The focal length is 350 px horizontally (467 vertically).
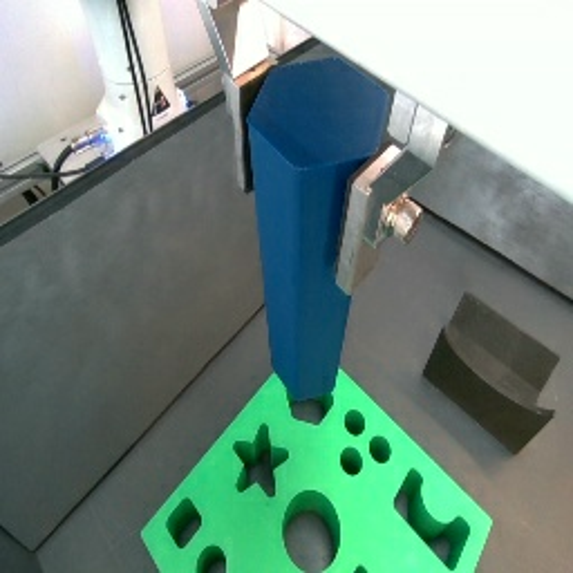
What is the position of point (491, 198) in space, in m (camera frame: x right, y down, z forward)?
(0.338, -0.109, 0.555)

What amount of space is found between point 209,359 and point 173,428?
3.04 inches

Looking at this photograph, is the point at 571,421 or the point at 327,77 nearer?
the point at 327,77

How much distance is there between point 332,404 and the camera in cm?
39.9

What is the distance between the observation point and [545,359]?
0.426 metres

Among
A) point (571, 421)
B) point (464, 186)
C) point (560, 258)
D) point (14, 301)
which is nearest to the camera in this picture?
point (14, 301)

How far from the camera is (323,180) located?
0.123 metres

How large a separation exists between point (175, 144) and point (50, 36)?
50.6 cm

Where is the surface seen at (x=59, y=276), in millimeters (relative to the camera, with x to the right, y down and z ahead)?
(-231, -10, 363)

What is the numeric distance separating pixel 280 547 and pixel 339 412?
0.377 feet

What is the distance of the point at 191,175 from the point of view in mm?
448

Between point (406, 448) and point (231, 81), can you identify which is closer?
point (231, 81)

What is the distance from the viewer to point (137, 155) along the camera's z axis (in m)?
0.415

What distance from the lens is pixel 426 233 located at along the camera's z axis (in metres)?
0.584

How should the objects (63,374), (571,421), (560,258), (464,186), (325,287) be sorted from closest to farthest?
1. (325,287)
2. (63,374)
3. (571,421)
4. (560,258)
5. (464,186)

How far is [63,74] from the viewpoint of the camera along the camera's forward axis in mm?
754

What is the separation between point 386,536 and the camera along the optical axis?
0.313 metres

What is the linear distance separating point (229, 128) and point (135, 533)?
1.256 ft

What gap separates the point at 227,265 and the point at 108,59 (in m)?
0.292

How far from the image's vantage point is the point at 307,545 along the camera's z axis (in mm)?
352

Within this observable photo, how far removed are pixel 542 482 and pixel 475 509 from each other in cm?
12.3

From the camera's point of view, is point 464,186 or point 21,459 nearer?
point 21,459

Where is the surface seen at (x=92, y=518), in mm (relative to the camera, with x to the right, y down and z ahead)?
(-198, 182, 367)
